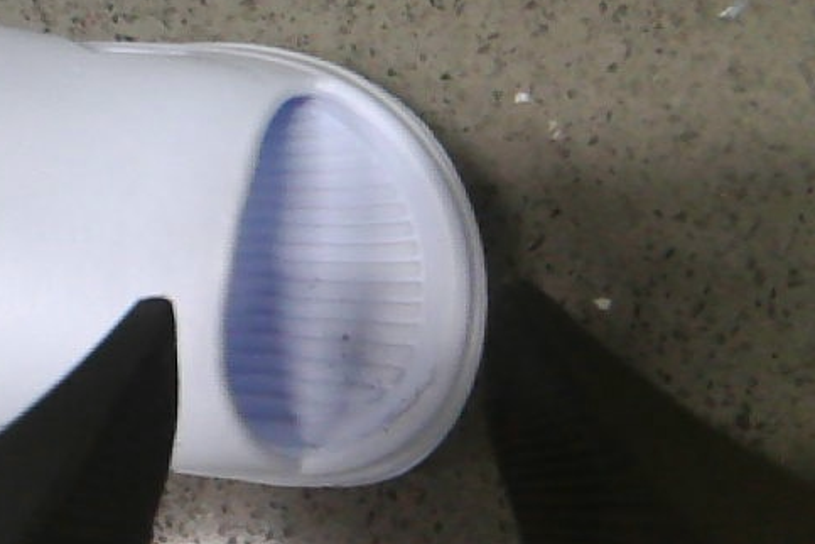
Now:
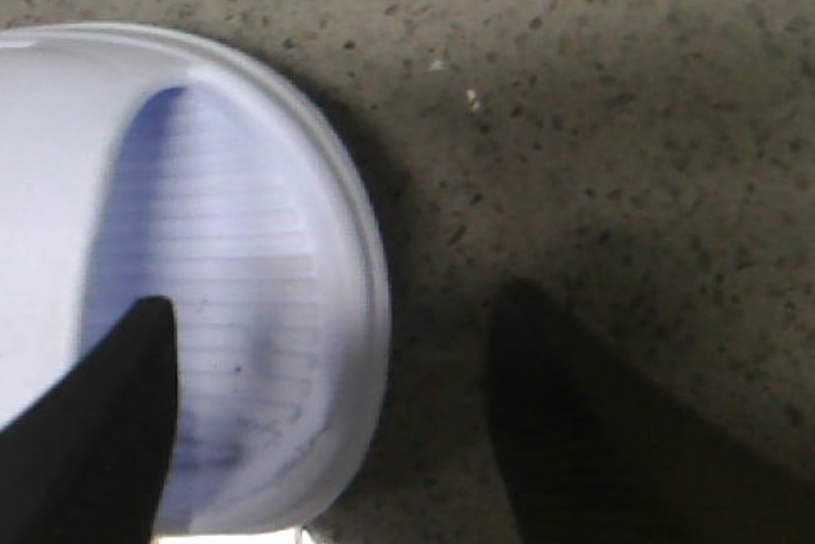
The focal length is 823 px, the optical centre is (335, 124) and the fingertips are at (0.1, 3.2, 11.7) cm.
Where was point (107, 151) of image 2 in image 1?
[253, 141]
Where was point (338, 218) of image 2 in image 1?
[444, 212]
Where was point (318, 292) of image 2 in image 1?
[422, 273]
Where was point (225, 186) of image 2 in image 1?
[344, 182]
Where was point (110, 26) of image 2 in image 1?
[243, 46]
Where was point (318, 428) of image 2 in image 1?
[418, 389]
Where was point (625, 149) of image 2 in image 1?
[690, 178]
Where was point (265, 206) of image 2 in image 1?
[378, 200]
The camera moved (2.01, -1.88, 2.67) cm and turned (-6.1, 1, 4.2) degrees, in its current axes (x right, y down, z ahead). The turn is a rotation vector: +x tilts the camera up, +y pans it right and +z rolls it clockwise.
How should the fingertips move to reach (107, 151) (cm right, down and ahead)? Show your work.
Match in image 1: (253, 141)
Lens distortion: small
With the camera's turn undone = (253, 141) rotated by (6.1, -1, -4.2) degrees = (236, 60)
Shift in x = 236 - 107 = 129 px
Pixels from centre = 236 - 335 = -99 px
Depth = (focal length * move right - pixels from centre * move ahead) / shift = (823 * 2.01 - (-99) * 2.67) / 129 = (1654.23 - (-264.33)) / 129 = 1918.56 / 129 = 14.9 cm
Right of the camera = (x - centre x) * depth / focal length = (107 - 335) * 14.9 / 823 = -4.1 cm
Down from the camera = (y - centre y) * depth / focal length = (151 - 124) * 14.9 / 823 = 0.5 cm
From the fingertips = (right, down, depth) - fingertips = (-4.1, 0.5, 14.9) - (0.1, 3.2, 11.7) = (-4.2, -2.7, 3.2) cm
Between the fingers? no
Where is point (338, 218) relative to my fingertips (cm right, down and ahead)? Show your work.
Match in image 1: (444, 212)
Lens distortion: small
With the camera's turn undone = (444, 212) rotated by (6.1, -1, -4.2) degrees = (432, 116)
Shift in y = 116 - 218 = -102 px
Pixels from centre = 116 - 124 = -8 px
Depth = (focal length * move down - pixels from centre * move ahead) / shift = (823 * (-1.88) - (-8) * 2.67) / (-102) = (-1547.24 - (-21.36)) / (-102) = -1525.88 / (-102) = 15.0 cm
Right of the camera = (x - centre x) * depth / focal length = (338 - 335) * 15.0 / 823 = 0.1 cm
Down from the camera = (y - centre y) * depth / focal length = (218 - 124) * 15.0 / 823 = 1.7 cm
From the fingertips = (right, down, depth) - fingertips = (0.1, 1.7, 15.0) - (0.1, 3.2, 11.7) = (0.0, -1.5, 3.3) cm
Between the fingers? no
